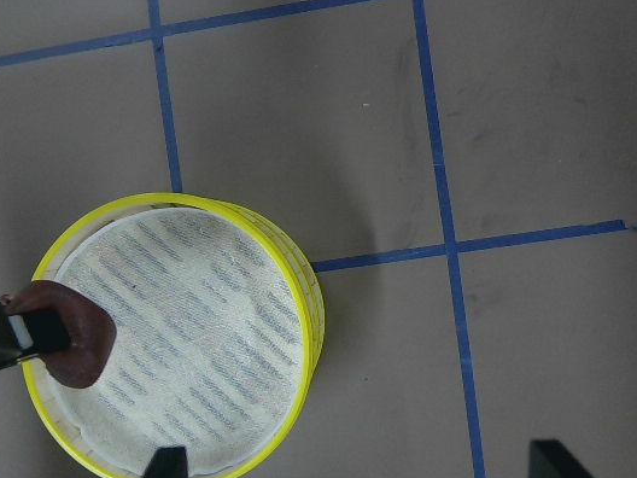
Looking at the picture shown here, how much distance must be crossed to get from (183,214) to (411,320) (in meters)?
0.226

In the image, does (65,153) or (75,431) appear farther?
(65,153)

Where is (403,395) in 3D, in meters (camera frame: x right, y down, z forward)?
(0.078, 0.144, 0.512)

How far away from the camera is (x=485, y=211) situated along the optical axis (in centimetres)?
50.3

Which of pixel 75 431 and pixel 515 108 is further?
pixel 515 108

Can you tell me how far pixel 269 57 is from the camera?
515mm

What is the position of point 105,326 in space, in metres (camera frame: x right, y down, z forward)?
(-0.125, 0.052, 0.328)

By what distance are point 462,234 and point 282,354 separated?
19.7 cm

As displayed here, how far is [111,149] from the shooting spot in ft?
1.733

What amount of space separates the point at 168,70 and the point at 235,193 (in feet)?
0.431

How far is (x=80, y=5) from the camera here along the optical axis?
52.7 cm

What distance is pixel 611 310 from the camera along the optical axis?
49.7 cm

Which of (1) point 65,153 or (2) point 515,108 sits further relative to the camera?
(1) point 65,153

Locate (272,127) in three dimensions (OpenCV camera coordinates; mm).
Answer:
(-43, -103, 516)

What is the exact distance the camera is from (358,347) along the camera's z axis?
514mm

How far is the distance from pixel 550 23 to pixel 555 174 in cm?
13.3

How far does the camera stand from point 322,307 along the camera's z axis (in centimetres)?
49.6

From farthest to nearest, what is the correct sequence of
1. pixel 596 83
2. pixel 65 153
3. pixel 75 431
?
1. pixel 65 153
2. pixel 596 83
3. pixel 75 431

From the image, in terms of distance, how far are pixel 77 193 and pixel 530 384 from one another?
457 millimetres

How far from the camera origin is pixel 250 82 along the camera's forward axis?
20.33 inches

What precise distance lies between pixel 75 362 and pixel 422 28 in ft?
1.297

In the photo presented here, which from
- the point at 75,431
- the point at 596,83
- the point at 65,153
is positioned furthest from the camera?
the point at 65,153

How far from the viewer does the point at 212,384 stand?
436 mm
